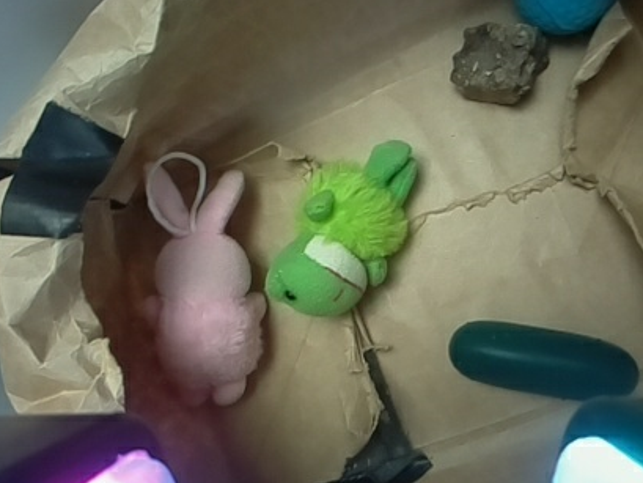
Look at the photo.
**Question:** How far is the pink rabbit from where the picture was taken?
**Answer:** Roughly 20.2cm.

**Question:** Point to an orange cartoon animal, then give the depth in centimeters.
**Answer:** This photo doesn't show any orange cartoon animal.

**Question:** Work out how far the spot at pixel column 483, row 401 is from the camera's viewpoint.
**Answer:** Roughly 20.5cm.

